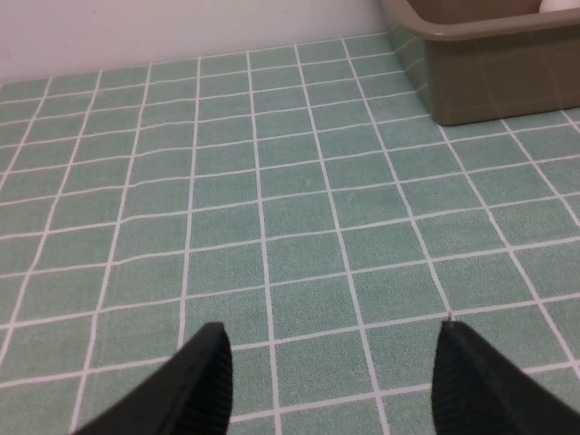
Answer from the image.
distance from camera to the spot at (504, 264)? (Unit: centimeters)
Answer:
30.6
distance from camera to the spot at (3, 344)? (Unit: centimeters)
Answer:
30.4
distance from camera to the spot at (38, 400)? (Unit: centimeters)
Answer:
27.5
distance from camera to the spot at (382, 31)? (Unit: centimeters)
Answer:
56.4
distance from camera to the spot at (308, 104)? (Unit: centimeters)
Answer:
46.7
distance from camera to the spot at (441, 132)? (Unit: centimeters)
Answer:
41.4
